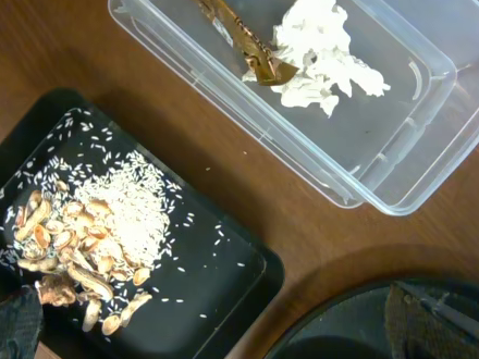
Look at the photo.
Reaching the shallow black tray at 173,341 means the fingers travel 42 mm to the left, 221 mm down and 168 mm forward.
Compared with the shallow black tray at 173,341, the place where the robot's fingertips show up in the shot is higher.
